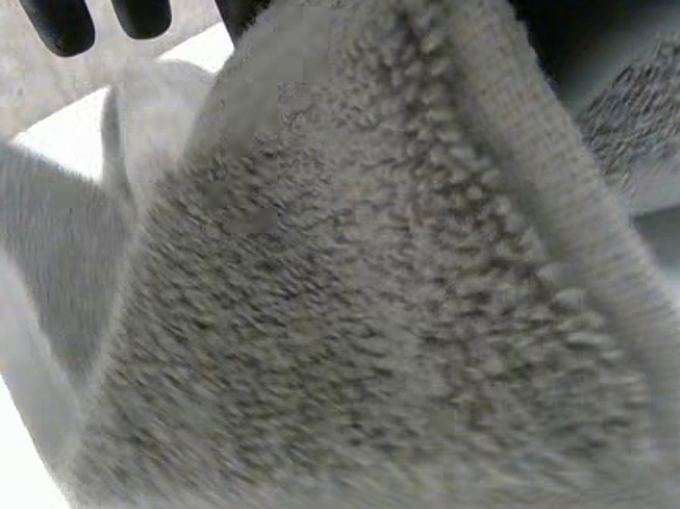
The distance between the lens and point x=185, y=7 is 73.2 centimetres.
Measured from the camera, the closer of point x=209, y=5 and point x=24, y=70 is point x=24, y=70.
The depth at point x=40, y=62 is 63.5 centimetres.
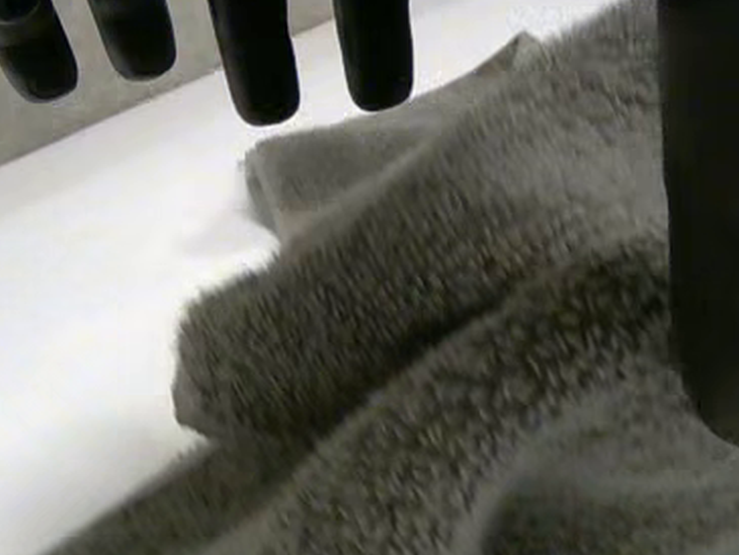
The distance between the lens and point x=67, y=114 is 72.9 centimetres.
Measured from the camera, the closer of point x=231, y=258 and point x=183, y=165 is point x=231, y=258.
The depth at point x=43, y=337 is 44.6 centimetres.
